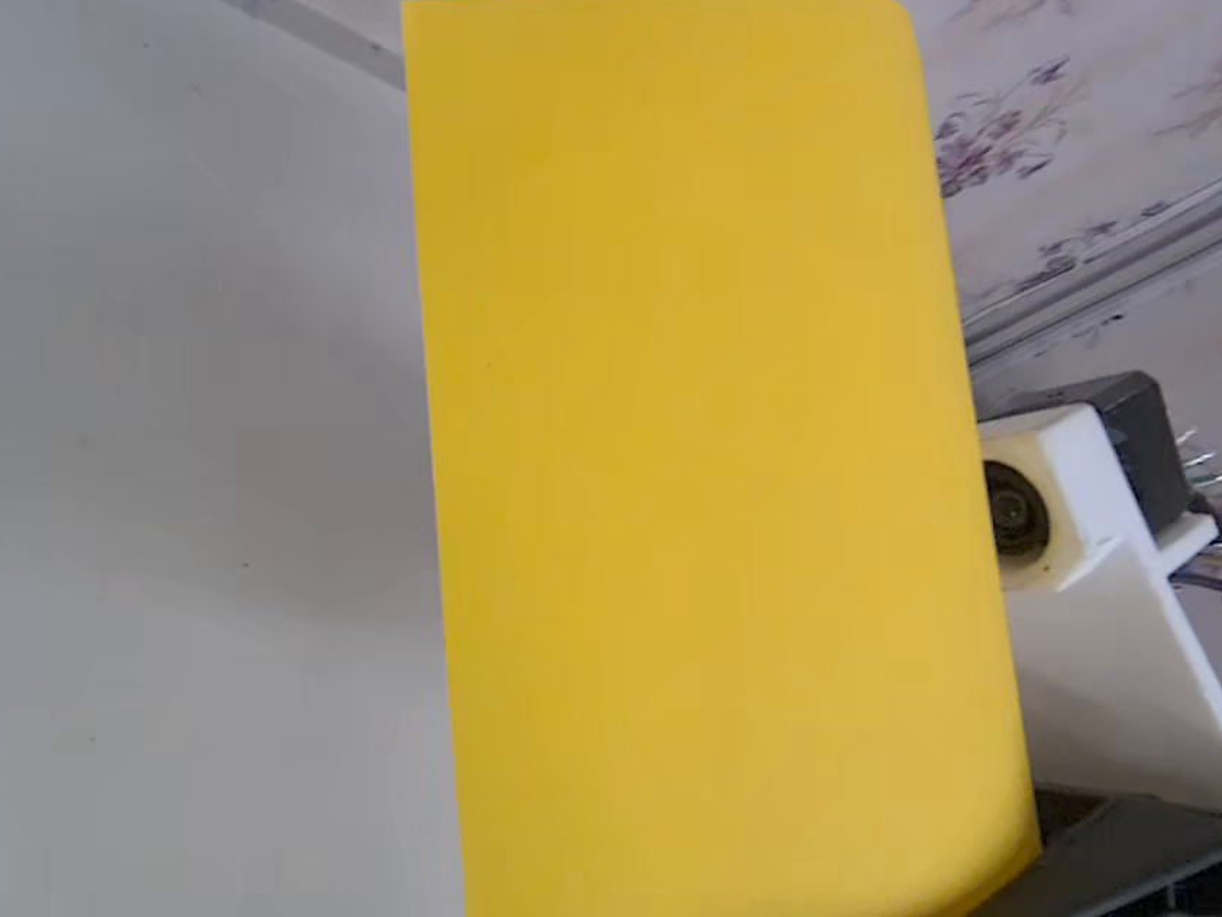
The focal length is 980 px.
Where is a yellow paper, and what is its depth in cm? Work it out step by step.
Location: (731, 677)
Opposite edges: (453, 711), (1011, 669)
Size in the image = √((1011 - 453)² + (711 - 669)²) = 560 px
Actual size ≈ 9.9 cm
Depth = focal length · actual size / size in the image = 980 · 9.9 / 560 = 17.3 cm
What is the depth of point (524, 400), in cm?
16.8
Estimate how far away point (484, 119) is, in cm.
17.5
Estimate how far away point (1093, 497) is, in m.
0.18
